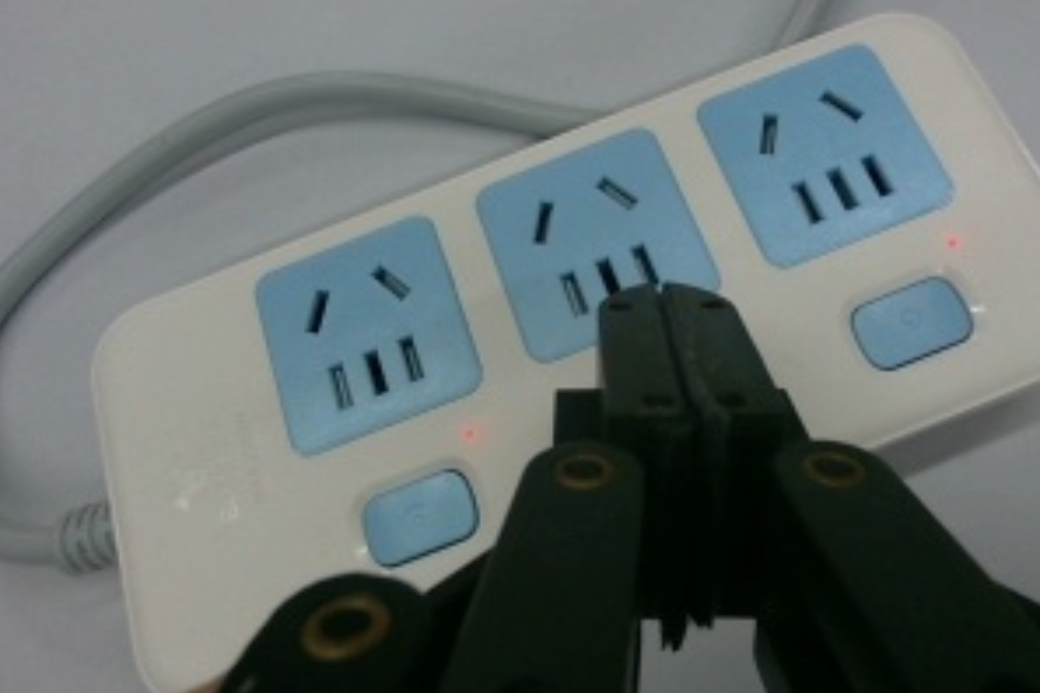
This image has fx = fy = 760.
<question>From the camera's view, to catch the blue button at x=912, y=323 before it topples sideways into the power strip, put the support on its left or right side?</question>
<answer>Left.</answer>
<question>Which side of the blue button at x=912, y=323, right or left in the image, would need padding to protect it from a sideways knock against the power strip?</question>
<answer>Left.</answer>
